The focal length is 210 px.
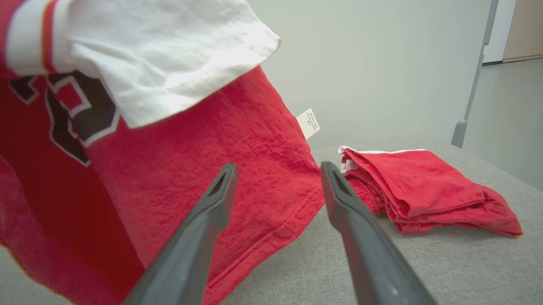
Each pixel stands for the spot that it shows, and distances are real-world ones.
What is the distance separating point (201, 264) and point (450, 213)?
0.252 m

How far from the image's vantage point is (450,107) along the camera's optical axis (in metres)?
0.713

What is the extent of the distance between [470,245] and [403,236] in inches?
2.48

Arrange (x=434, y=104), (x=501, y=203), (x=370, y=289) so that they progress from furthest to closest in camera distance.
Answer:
(x=434, y=104) > (x=501, y=203) > (x=370, y=289)

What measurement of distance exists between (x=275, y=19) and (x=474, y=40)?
2.052ft

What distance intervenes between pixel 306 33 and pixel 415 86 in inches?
15.79

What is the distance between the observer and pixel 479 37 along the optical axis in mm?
616

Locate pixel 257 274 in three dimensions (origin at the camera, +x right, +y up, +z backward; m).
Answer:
(-0.014, -0.126, -0.212)

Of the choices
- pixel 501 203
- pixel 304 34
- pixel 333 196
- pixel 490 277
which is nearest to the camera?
pixel 333 196

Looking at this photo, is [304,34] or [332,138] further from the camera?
[332,138]

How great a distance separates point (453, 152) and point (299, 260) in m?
0.368

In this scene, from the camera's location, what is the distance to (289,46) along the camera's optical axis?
2.017 ft

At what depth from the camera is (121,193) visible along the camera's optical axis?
0.135 m

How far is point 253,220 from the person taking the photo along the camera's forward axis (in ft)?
0.569

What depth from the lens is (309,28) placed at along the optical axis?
596 millimetres

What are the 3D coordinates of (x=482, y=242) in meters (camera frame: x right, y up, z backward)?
(0.219, -0.094, -0.206)

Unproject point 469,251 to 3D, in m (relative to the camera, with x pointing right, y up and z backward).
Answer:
(0.199, -0.101, -0.200)

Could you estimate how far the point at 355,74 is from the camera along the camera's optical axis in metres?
0.657

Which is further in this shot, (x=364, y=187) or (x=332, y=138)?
(x=332, y=138)

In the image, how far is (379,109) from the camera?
2.322 feet

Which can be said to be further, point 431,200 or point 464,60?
point 464,60

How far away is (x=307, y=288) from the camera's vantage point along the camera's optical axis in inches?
7.63

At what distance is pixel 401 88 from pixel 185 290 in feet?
2.655
